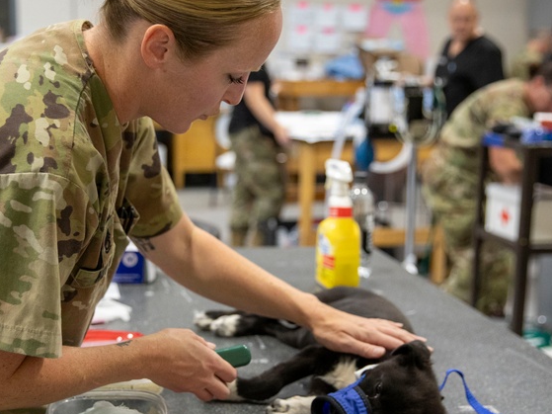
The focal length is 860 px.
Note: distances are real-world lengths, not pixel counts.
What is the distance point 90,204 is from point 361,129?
3.20 meters

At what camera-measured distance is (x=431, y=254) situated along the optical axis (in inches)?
178

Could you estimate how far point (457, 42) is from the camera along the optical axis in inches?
199

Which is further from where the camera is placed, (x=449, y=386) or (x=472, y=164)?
(x=472, y=164)

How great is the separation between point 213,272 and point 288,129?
311 cm

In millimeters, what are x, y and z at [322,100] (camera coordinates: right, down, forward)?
(411, -957, 7786)

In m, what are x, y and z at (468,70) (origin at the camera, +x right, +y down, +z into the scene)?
(1.04, -0.74, 4.77)

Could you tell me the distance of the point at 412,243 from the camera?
405 centimetres

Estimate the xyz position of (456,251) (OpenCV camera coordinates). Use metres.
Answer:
(0.79, 0.20, 3.83)

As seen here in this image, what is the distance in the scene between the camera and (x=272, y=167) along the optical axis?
454 cm

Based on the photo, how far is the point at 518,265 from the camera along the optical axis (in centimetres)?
296

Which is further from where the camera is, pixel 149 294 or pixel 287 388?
pixel 149 294

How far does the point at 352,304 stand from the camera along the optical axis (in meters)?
1.49

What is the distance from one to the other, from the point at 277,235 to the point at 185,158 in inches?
104

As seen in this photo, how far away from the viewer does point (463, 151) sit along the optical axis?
3797 millimetres

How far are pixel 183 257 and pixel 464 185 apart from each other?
8.49 ft

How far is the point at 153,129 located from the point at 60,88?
14.4 inches

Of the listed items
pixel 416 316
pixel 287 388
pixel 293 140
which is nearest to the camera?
pixel 287 388

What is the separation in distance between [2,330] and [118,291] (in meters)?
0.98

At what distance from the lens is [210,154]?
7.11 metres

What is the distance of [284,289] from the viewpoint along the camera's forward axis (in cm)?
142

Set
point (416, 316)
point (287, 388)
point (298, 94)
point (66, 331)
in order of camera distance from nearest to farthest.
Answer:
point (66, 331), point (287, 388), point (416, 316), point (298, 94)

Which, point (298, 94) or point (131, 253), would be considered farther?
point (298, 94)
